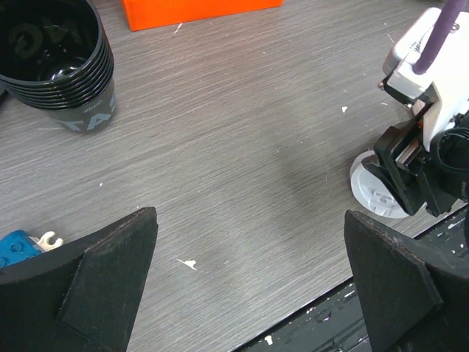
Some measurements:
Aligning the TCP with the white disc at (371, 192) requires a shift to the right.
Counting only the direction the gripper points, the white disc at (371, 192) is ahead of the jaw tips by 149 mm.
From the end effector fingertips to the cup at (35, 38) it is 261 mm.
